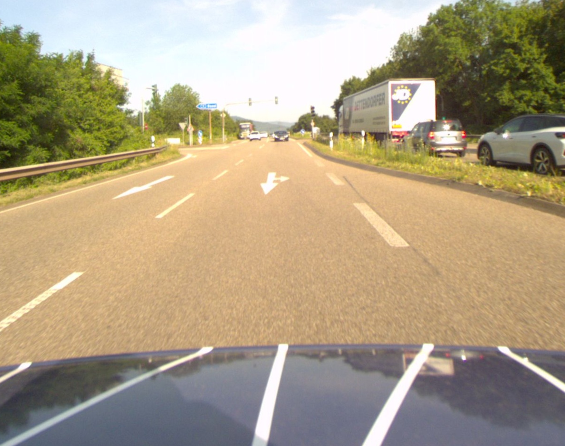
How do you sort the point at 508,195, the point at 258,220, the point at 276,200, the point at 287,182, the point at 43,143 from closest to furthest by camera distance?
the point at 258,220, the point at 508,195, the point at 276,200, the point at 287,182, the point at 43,143

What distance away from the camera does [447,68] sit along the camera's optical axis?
42122 mm

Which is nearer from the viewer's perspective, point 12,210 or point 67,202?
point 12,210

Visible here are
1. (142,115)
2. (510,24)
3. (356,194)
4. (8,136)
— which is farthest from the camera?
(510,24)

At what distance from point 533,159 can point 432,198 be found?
3.70 m

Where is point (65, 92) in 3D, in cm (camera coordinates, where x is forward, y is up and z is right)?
(2225, 699, -1171)

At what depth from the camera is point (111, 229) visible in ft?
25.6

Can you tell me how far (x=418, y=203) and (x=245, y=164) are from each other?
39.3 ft

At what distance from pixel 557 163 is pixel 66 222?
10999 mm

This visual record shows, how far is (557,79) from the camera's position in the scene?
34.4 m

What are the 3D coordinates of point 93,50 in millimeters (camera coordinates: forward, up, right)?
(31786, 13490, -14848)

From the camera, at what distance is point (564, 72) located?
35.2 meters

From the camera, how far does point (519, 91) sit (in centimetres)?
3461

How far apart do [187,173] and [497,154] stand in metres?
11.1

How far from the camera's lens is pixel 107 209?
9653mm

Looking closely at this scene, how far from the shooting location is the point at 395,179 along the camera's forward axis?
12555mm

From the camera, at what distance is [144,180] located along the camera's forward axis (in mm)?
15400

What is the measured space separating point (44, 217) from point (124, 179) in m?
6.83

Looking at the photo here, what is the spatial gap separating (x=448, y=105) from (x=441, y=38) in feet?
45.0

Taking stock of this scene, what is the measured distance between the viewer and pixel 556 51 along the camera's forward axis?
34.0 meters

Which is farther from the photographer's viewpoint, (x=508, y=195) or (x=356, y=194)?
(x=356, y=194)

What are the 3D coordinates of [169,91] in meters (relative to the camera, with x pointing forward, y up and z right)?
(76.45, 24.30, -20.87)

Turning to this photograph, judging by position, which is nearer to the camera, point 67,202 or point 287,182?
point 67,202
